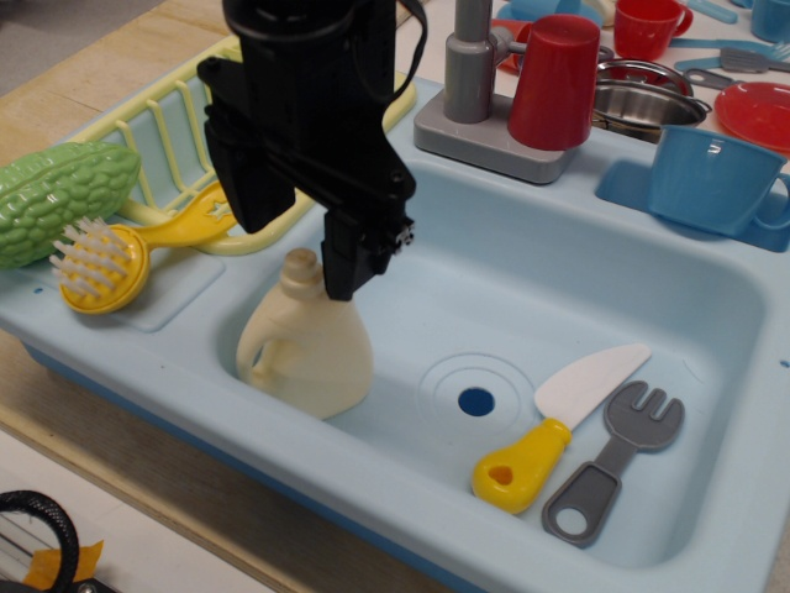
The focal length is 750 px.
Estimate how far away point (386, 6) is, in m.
0.239
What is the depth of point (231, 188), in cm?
29.7
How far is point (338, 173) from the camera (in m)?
0.245
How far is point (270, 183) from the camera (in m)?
0.308
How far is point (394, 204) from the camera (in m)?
0.245
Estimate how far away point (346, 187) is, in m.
0.265
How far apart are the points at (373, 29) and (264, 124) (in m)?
0.049
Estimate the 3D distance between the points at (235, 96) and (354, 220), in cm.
6.5
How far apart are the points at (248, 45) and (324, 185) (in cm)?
5.4
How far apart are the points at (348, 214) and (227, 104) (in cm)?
7.1
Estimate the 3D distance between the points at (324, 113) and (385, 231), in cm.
4.4
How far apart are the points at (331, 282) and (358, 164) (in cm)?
5.5
